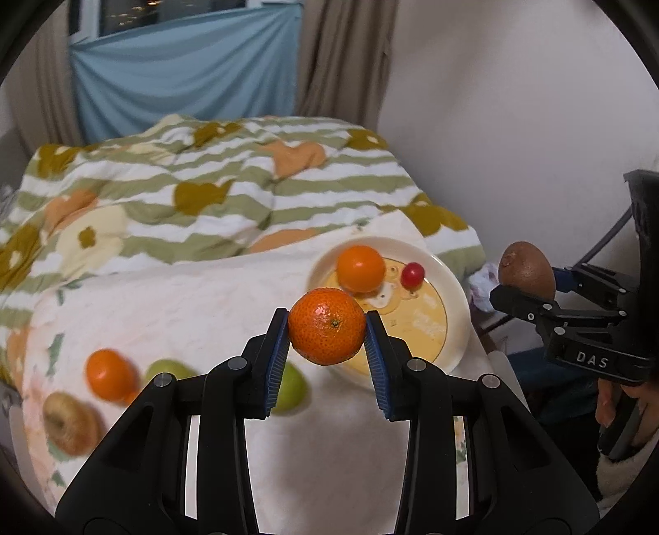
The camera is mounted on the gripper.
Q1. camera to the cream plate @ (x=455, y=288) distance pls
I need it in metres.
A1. 0.289 m

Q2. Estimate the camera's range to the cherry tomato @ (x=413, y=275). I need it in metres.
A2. 0.298 m

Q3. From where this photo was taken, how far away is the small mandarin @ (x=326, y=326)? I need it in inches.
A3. 4.2 in

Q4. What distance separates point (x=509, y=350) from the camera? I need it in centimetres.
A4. 65.2 cm

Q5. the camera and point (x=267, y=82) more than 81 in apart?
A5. No

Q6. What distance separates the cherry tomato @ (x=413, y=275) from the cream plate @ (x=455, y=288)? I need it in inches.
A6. 2.4 in

